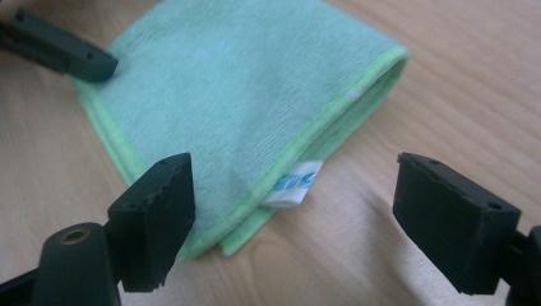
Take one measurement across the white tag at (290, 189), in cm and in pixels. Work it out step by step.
Actual span ≈ 2.3 cm
Endpoints: (278, 207), (312, 161)
Span in the image = √((312 - 278)² + (207 - 161)²) = 57 px
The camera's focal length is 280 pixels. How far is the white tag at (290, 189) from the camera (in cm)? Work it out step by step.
Distance from the camera = focal length · actual span / span in the image = 280 · 2.3 / 57 = 11.3 cm
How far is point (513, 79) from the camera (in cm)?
13.4
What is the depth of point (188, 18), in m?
0.142
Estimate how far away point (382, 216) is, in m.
0.112
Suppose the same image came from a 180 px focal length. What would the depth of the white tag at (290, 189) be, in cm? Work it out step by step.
Distance from the camera = focal length · actual span / span in the image = 180 · 2.3 / 57 = 7.3 cm
